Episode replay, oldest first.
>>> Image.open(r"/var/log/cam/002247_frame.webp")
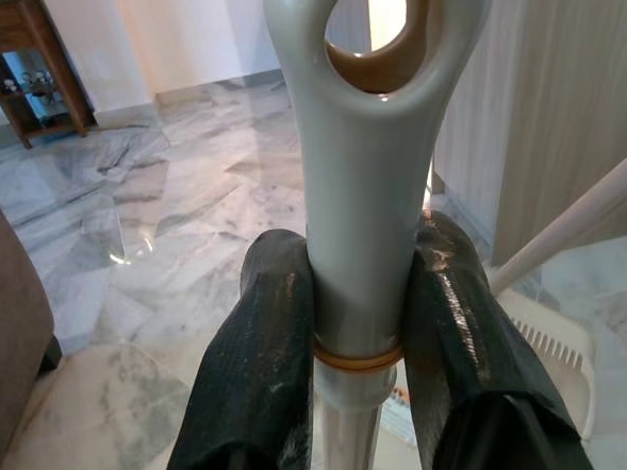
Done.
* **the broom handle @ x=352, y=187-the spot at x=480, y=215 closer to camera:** The broom handle @ x=352, y=187.
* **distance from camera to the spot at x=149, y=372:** 100.9 cm.
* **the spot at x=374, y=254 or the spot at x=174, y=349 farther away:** The spot at x=174, y=349.
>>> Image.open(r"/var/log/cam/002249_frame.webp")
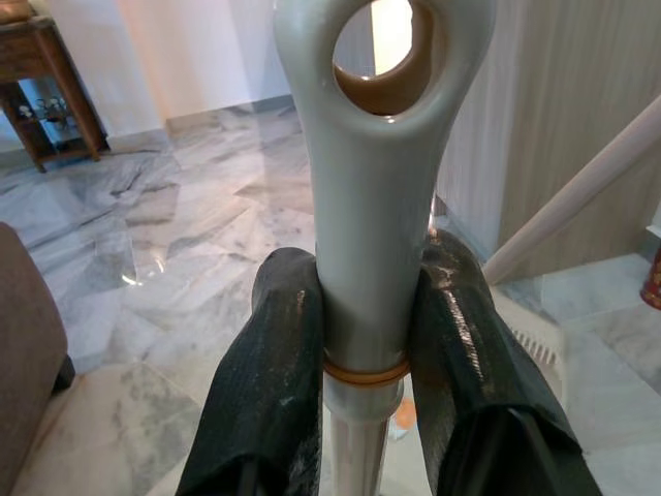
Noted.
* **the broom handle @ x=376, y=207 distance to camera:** 6.6 cm.
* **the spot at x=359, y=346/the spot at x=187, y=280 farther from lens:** The spot at x=187, y=280.
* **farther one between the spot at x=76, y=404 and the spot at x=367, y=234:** The spot at x=76, y=404.
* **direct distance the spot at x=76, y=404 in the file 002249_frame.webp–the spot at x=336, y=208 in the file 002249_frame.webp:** 116.1 cm.
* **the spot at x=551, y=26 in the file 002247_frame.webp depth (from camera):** 77.1 cm.
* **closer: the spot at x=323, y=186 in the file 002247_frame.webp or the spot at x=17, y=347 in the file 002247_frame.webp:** The spot at x=323, y=186 in the file 002247_frame.webp.
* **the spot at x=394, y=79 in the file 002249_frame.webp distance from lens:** 7.2 cm.
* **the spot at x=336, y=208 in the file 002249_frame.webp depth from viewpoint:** 6.9 cm.
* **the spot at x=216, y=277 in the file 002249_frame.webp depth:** 130.8 cm.
